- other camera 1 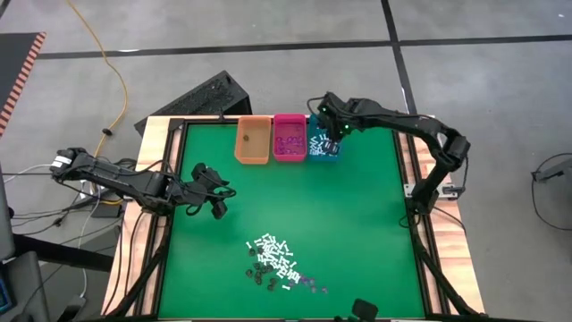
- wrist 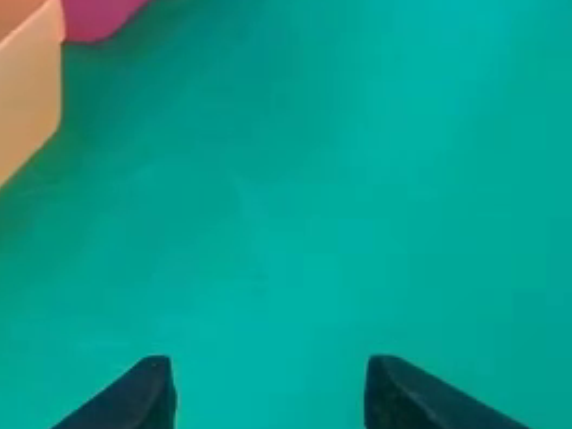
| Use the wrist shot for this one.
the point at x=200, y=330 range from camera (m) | 0.248 |
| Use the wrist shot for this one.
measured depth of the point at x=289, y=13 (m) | 0.345 |
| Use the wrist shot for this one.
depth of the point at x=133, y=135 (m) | 0.295 |
